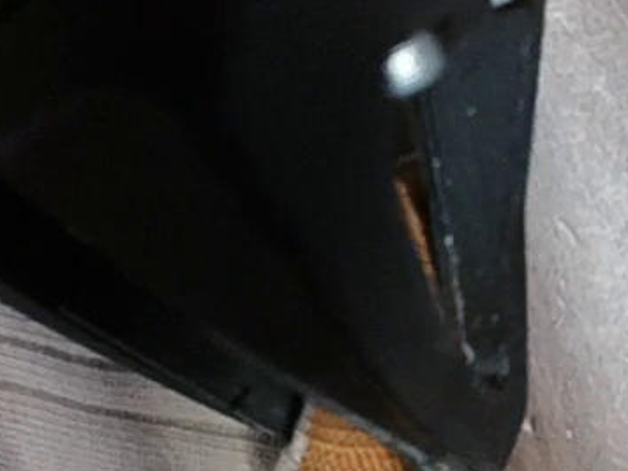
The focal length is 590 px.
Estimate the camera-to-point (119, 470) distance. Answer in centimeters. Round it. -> 11 centimetres
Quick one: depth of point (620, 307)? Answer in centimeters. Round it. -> 10 centimetres
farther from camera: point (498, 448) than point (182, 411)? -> No
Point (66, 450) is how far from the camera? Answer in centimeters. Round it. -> 11 centimetres
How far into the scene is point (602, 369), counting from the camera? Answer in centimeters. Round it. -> 10 centimetres
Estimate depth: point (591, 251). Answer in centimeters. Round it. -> 10 centimetres
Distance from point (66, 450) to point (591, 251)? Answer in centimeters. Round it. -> 11 centimetres
